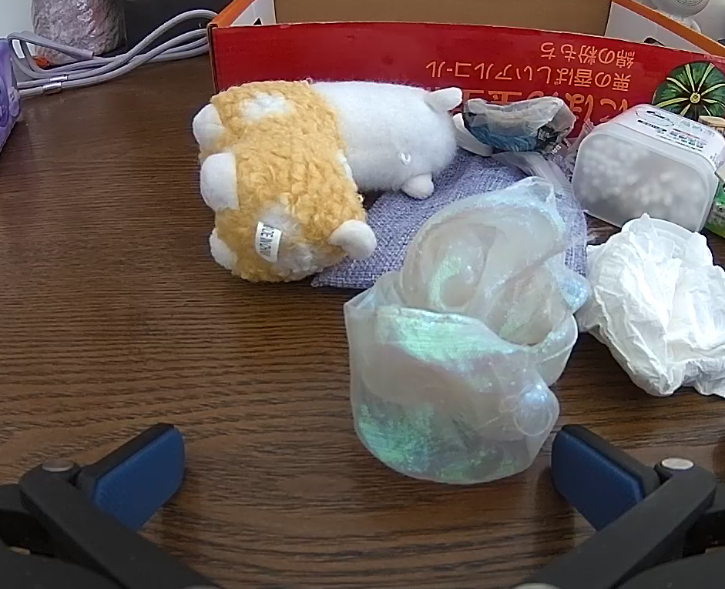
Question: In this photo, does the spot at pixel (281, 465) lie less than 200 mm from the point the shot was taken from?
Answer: yes

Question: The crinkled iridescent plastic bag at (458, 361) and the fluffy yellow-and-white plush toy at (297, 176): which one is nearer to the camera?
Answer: the crinkled iridescent plastic bag

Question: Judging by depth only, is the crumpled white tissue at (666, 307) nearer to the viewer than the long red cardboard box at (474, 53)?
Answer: yes

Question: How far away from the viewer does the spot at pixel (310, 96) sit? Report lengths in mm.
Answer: 232 mm

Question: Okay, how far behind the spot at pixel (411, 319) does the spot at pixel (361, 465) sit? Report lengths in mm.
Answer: 30 mm

